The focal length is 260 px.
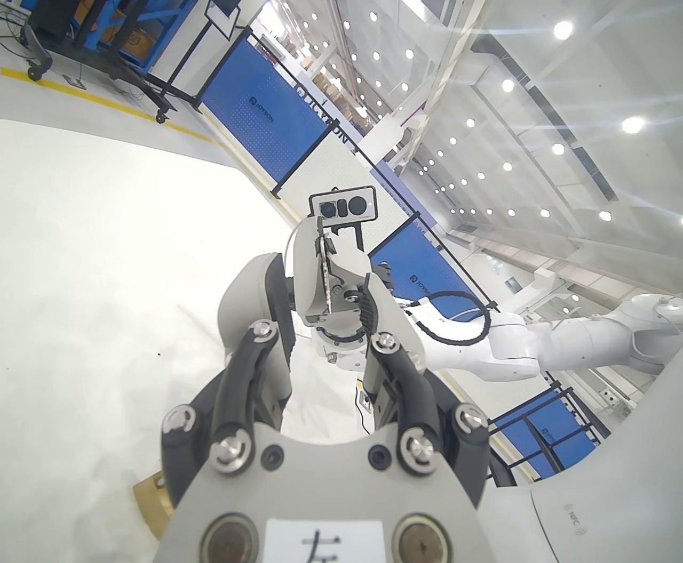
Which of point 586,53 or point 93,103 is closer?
point 93,103

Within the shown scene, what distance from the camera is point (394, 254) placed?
3.122 m

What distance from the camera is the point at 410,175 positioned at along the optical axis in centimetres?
636.5

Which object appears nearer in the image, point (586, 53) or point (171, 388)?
point (171, 388)

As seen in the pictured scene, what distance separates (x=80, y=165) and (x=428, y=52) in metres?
5.305

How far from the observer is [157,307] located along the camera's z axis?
0.266 meters

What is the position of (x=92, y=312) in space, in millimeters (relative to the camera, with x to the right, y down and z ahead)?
(-210, 27, 212)

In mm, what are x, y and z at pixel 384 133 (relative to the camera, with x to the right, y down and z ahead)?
(1027, -2940, 4966)

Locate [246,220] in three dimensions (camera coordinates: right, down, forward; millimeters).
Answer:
(-191, -136, 566)

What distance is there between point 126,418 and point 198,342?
103 mm

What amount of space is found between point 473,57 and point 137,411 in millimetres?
5406

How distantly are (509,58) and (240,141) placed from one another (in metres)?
3.811

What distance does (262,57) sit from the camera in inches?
106.81

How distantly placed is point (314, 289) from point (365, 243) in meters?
3.083

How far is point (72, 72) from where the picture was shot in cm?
163.1

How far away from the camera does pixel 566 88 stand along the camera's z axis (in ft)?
9.382

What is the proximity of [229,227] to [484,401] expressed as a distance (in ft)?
14.448

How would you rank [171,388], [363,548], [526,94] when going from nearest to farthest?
[363,548] → [171,388] → [526,94]

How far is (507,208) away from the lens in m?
5.636

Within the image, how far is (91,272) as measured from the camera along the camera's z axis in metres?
0.230

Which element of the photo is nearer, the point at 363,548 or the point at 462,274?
the point at 363,548

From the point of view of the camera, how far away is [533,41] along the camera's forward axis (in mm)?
2764

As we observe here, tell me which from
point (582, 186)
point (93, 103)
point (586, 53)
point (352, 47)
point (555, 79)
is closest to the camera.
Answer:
point (93, 103)
